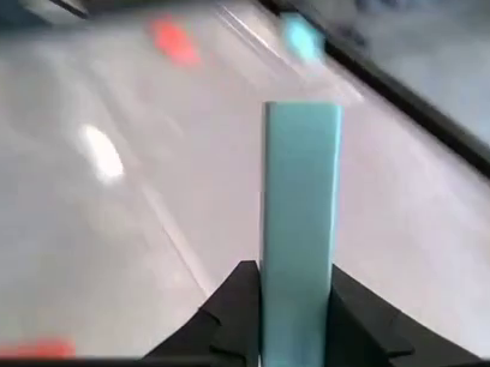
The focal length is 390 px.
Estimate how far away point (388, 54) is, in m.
2.45
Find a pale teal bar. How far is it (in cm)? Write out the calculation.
Location: (299, 228)
Endpoints: (263, 237), (334, 239)
Apparent size = sqrt((334 - 263)^2 + (239 - 237)^2) = 71 px
Physical size ≈ 1.5 cm
Distance = focal length * physical size / apparent size = 390 * 1.5 / 71 = 8.2 cm
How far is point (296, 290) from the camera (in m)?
0.08
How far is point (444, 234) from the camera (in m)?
0.35
